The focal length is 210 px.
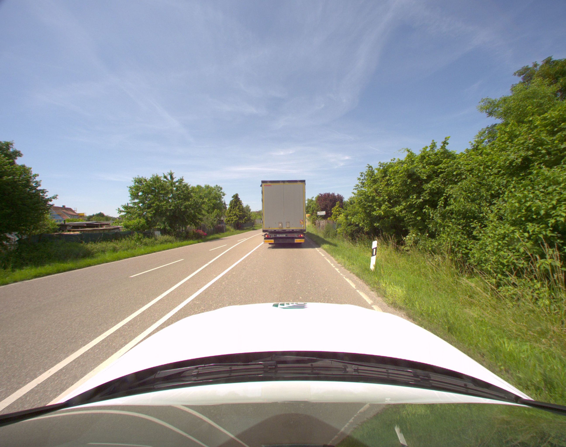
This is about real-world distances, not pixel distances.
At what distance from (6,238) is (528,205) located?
16.6m

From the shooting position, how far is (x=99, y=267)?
345 inches

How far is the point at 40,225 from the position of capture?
10.3 meters

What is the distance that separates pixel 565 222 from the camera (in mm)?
3243

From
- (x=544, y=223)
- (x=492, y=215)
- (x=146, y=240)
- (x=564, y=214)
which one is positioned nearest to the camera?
(x=564, y=214)

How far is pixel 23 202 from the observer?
29.2 ft

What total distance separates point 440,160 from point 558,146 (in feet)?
9.80

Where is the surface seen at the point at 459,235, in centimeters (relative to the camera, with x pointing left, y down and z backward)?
(-472, 35, -578)

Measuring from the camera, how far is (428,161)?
24.9 feet

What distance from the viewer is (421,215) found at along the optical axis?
7.69m

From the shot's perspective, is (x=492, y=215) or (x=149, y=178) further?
(x=149, y=178)

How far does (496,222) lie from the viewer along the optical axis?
478cm

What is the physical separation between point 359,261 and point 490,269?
11.3 feet

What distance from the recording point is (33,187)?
9817mm

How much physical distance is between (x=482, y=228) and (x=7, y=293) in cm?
1173

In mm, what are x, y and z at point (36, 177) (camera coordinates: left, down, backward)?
(11636, -2052, -9822)

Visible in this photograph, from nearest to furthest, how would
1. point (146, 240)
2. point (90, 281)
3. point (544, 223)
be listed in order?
point (544, 223) → point (90, 281) → point (146, 240)

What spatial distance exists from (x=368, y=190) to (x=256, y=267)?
5.51 metres

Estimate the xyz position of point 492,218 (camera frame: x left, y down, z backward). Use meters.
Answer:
(-4.80, -0.09, -4.95)

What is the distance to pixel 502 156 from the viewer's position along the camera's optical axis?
5.22 meters

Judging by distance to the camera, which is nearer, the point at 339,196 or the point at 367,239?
the point at 367,239

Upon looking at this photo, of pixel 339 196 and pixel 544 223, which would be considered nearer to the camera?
pixel 544 223

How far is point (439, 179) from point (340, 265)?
14.2ft
